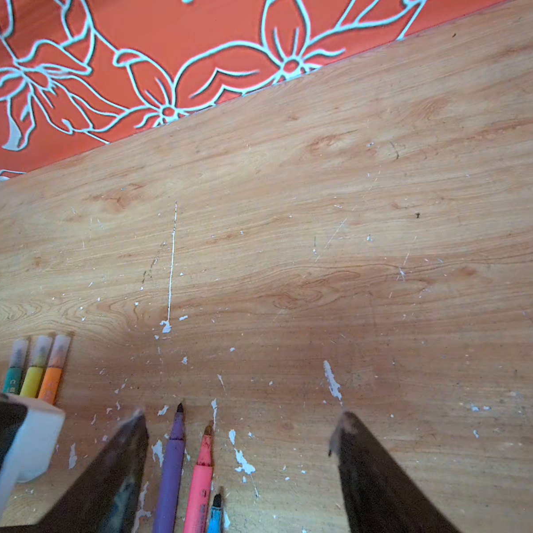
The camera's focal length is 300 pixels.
Input: to avoid bumping into the pink pen seen at (x=203, y=472), should the gripper go left or right?
Output: Right.
Input: Horizontally, is the gripper to the left or right of the purple pen seen at (x=170, y=482) in the frame?
Output: Right.
Input: If the robot picked up the yellow pen seen at (x=42, y=343) and carried it to the purple pen seen at (x=170, y=482), would that object end up farther from the camera or closer to it than where it started?
Output: Closer.
